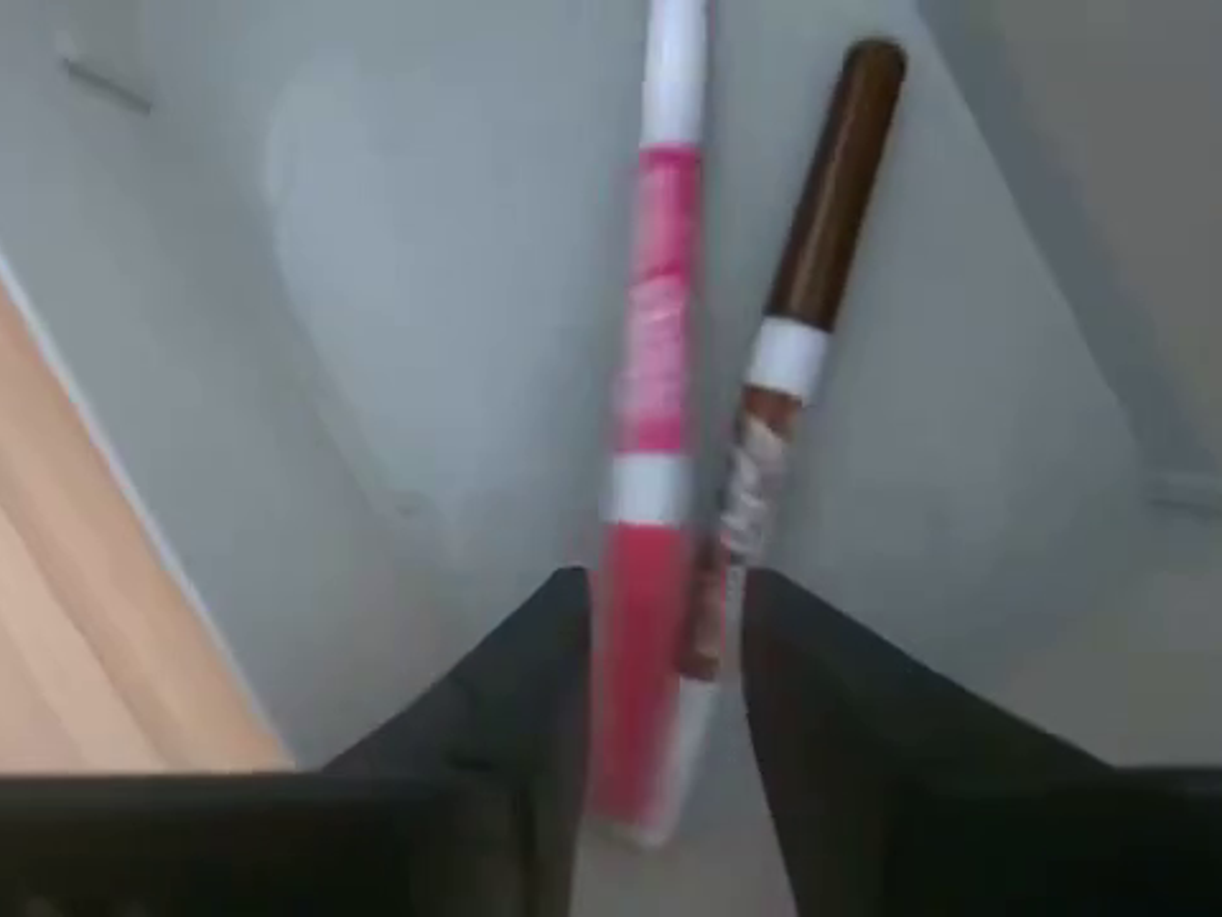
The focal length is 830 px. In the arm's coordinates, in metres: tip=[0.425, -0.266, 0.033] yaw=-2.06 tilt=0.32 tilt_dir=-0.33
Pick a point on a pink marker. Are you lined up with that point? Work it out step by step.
Pink marker: pixel (647, 513)
Going straight down, the gripper lands at: (665, 577)
Offset right in the image ≈ -0.003 m
Offset up in the image ≈ 0.010 m
Image right, in the arm's axes = (cos(yaw), sin(yaw)) = (cos(-2.06), sin(-2.06)) = (-0.470, -0.883)
Image up, in the arm's axes = (-sin(yaw), cos(yaw)) = (0.883, -0.470)
Move = offset right × image right + offset up × image up = -0.003 × (-0.470, -0.883) + 0.010 × (0.883, -0.470) = (0.010, -0.002) m
New position = tip + move = (0.425, -0.266) + (0.010, -0.002) = (0.435, -0.268) m
Distance to move = √(0.010² + (-0.002)²) = 0.010 m
Lined up (within 0.02 m)? 0.010 < 0.02, so yes
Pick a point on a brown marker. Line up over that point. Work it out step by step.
Brown marker: pixel (790, 334)
Going straight down, the gripper lands at: (665, 577)
Offset right in the image ≈ 0.020 m
Offset up in the image ≈ 0.038 m
Image right, in the arm's axes = (cos(yaw), sin(yaw)) = (cos(-2.06), sin(-2.06)) = (-0.470, -0.883)
Image up, in the arm's axes = (-sin(yaw), cos(yaw)) = (0.883, -0.470)
Move = offset right × image right + offset up × image up = 0.020 × (-0.470, -0.883) + 0.038 × (0.883, -0.470) = (0.024, -0.036) m
New position = tip + move = (0.425, -0.266) + (0.024, -0.036) = (0.449, -0.302) m
Distance to move = √(0.024² + (-0.036)²) = 0.043 m
Already lined up (within 0.02 m)? 0.043 ≥ 0.02, so no
